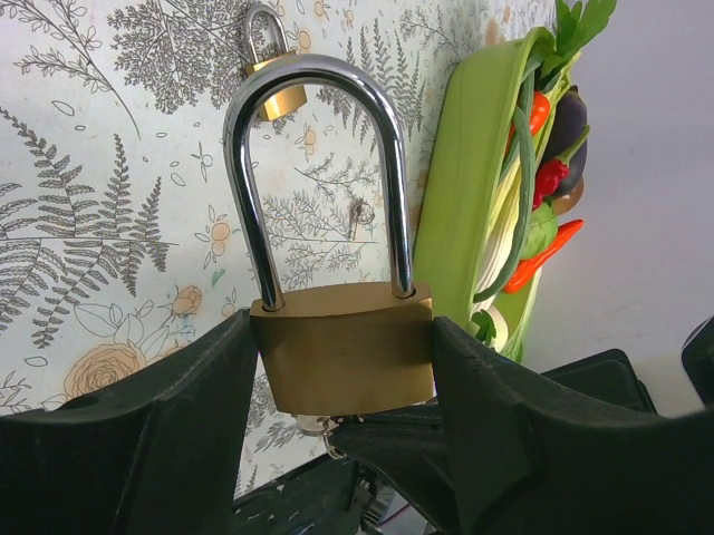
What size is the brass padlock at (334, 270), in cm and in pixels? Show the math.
Actual size ≈ 10.5 cm
Edge pixels: (300, 55), (358, 413)
Apparent size = √((358 - 300)² + (413 - 55)²) = 363 px
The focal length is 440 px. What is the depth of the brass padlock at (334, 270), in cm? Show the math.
Distance from the camera = focal length · actual size / apparent size = 440 · 10.5 / 363 = 12.7 cm
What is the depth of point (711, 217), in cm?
61.6
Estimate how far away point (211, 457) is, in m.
0.10
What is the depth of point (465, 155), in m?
0.41
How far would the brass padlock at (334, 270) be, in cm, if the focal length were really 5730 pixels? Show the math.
Distance from the camera = focal length · actual size / apparent size = 5730 · 10.5 / 363 = 165.7 cm
